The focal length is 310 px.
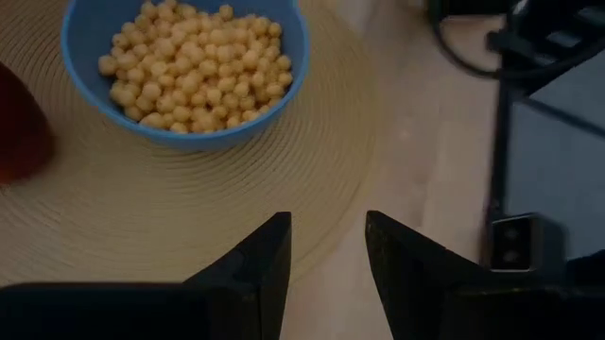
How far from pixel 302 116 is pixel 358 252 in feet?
0.407

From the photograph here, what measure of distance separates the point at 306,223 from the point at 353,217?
1.55 inches

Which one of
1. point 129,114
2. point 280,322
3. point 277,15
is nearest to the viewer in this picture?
point 280,322

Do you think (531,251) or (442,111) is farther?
(442,111)

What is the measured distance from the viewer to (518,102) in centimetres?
32.9

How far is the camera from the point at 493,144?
304 mm

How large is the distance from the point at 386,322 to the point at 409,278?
180 mm

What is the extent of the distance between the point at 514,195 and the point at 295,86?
234mm

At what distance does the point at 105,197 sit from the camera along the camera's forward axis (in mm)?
215

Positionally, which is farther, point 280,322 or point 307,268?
point 307,268

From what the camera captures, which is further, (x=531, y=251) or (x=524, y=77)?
(x=524, y=77)

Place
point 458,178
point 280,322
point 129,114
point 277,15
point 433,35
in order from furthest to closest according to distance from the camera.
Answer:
1. point 433,35
2. point 458,178
3. point 277,15
4. point 129,114
5. point 280,322

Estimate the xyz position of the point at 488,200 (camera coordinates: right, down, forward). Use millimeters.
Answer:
(169, 26, 280)

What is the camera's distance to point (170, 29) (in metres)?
0.217

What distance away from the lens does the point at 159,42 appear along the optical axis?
8.13 inches

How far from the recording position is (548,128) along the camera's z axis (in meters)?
0.325

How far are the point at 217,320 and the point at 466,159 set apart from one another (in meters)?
0.304

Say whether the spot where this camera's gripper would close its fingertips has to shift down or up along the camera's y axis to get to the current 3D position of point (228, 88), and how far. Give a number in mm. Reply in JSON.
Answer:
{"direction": "up", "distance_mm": 76}

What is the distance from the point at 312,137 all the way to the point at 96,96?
0.515 feet

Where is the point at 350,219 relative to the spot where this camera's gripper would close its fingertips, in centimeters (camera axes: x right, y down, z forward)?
(2.7, 1.9, 13.8)

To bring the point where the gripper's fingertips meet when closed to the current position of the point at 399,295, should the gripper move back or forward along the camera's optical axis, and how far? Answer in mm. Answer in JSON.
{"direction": "back", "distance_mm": 31}

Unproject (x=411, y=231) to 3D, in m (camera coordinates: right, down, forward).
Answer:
(0.030, 0.016, 0.084)

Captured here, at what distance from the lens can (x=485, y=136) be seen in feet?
1.004

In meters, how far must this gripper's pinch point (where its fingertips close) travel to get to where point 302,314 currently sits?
0.135

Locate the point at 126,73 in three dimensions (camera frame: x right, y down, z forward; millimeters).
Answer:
(-117, -65, 199)

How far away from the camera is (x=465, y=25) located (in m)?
0.357

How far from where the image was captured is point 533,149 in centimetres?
31.0
